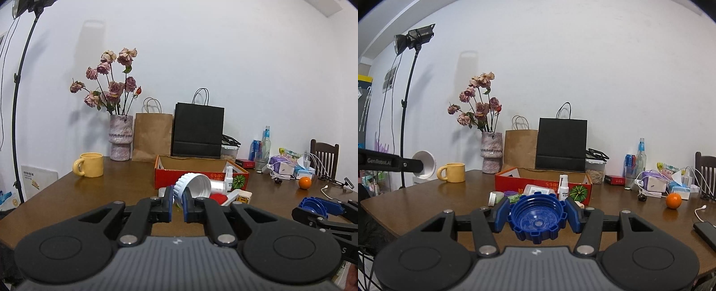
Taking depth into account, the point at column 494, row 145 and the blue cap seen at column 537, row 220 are 84.0 centimetres apart.
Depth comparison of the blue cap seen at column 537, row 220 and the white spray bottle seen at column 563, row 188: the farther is the white spray bottle.
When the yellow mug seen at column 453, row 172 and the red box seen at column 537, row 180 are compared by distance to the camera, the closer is the red box.
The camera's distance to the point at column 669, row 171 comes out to 74.1 centimetres.
